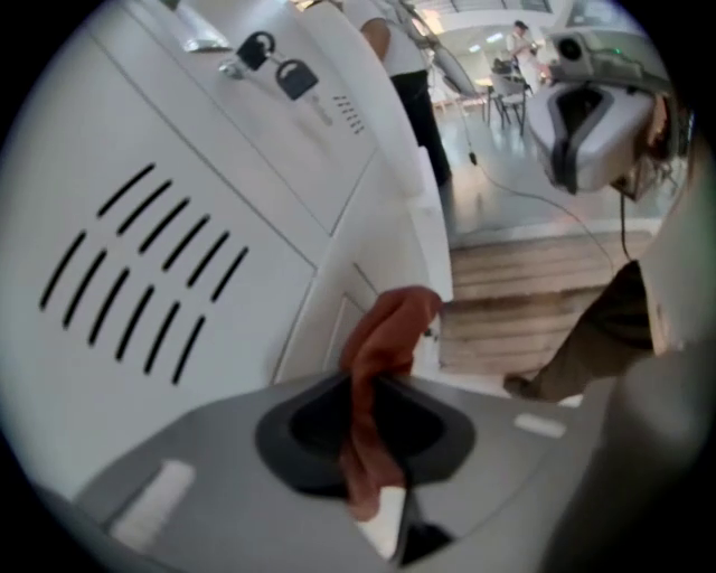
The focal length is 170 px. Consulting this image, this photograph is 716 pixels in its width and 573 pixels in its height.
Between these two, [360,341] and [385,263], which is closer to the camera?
[360,341]

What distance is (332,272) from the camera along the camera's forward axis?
0.400 feet

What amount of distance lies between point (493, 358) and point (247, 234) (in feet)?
3.160

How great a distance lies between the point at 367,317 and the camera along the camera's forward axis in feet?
0.376

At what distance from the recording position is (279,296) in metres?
0.082

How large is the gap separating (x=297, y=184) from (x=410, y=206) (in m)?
0.365

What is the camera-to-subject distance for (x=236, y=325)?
0.202 feet

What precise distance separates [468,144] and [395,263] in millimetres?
2111

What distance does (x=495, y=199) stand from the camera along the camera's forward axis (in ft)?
2.881

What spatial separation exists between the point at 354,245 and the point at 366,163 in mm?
143

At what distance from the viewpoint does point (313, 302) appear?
4.06 inches

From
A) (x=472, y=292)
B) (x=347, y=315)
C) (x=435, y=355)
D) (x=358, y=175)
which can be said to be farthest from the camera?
(x=472, y=292)

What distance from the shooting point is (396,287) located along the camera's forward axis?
0.244m

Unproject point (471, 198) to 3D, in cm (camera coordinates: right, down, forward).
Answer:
(78.9, -62.9, 98.4)

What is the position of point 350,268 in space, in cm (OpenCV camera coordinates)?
(-0.8, -1.7, 14.4)

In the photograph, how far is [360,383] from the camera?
9.3 centimetres

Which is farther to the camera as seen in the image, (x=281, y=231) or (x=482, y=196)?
(x=482, y=196)

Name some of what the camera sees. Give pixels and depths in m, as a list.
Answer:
- rust-red cloth [388, 330]: 0.102 m
